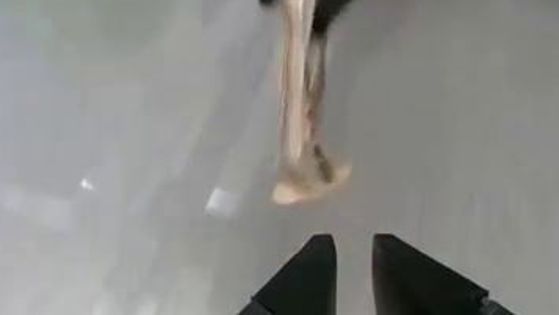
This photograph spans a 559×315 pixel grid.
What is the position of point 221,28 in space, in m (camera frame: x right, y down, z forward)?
(-0.038, -0.085, 0.345)

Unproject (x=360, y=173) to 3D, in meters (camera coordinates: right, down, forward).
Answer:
(0.047, 0.009, 0.293)

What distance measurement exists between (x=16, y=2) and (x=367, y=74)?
22.5 cm

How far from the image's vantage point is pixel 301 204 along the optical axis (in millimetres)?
272

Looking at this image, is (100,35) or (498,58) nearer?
(100,35)

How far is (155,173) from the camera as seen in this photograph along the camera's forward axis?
26.7 cm

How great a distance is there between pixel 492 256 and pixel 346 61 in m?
0.159

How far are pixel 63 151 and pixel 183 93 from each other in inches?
2.96

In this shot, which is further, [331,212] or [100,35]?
[100,35]

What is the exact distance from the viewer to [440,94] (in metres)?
0.347

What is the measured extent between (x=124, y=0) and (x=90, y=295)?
20.3cm

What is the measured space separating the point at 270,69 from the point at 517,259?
188 mm

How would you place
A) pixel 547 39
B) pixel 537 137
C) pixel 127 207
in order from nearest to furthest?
pixel 127 207 < pixel 537 137 < pixel 547 39

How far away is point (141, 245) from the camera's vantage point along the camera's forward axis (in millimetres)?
241

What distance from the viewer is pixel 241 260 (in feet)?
0.807

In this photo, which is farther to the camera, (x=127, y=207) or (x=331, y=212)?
(x=331, y=212)

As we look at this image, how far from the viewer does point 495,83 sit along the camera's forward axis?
1.197 ft

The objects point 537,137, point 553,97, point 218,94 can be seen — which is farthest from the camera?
point 553,97

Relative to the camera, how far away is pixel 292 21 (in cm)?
16.0

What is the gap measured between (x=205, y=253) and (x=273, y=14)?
19.2 centimetres

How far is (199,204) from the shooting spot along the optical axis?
10.27 inches

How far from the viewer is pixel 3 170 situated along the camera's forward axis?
0.828 ft

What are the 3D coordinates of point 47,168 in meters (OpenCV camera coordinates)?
(-0.115, 0.006, 0.258)
